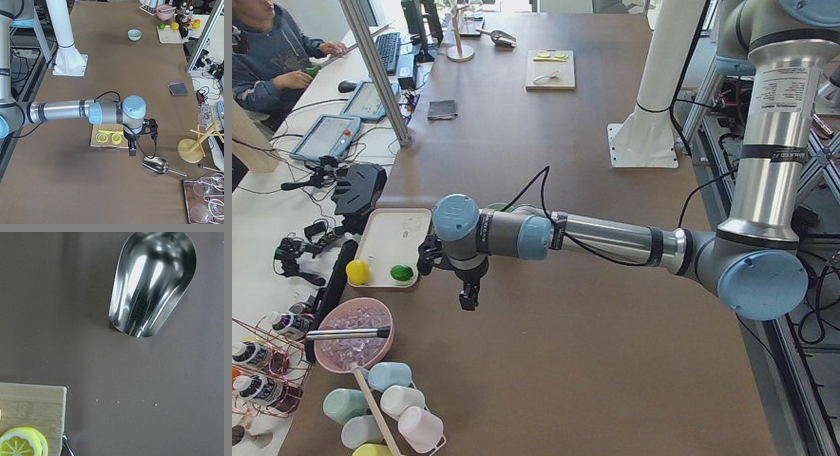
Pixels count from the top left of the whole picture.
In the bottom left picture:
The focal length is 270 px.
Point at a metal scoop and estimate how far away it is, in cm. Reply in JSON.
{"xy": [153, 285], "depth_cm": 35.3}
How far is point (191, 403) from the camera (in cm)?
37.3
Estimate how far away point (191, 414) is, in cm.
37.2
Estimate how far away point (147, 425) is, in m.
0.371
